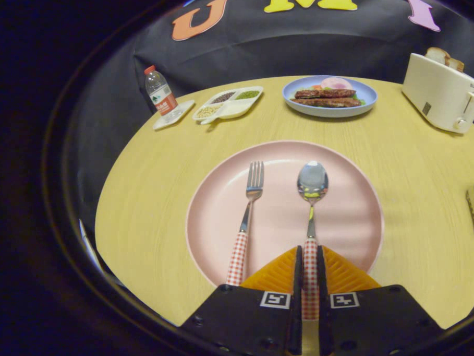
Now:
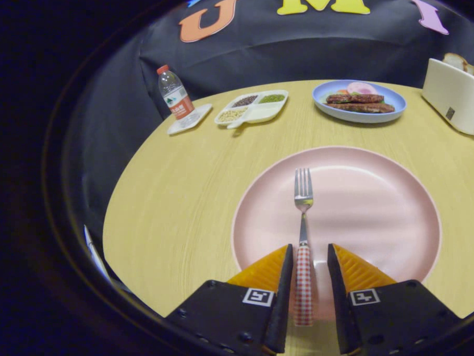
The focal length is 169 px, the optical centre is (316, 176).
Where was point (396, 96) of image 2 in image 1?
[369, 91]
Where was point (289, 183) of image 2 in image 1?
[243, 175]
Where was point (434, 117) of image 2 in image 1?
[410, 112]
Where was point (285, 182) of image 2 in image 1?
[239, 174]
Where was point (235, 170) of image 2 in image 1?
[203, 163]
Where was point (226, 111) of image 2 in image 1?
[204, 107]
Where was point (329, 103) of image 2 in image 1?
[296, 98]
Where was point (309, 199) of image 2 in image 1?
[257, 190]
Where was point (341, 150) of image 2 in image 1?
[294, 144]
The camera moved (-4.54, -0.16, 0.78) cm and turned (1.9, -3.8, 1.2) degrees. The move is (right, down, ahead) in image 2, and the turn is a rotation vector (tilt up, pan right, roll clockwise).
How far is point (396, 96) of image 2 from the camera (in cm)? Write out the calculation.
In image 1: (369, 91)
Lens distortion: too large to triangulate
Depth ≈ 32.1 cm
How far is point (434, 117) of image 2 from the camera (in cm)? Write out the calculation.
In image 1: (410, 112)
Lens distortion: too large to triangulate
Depth ≈ 31.1 cm
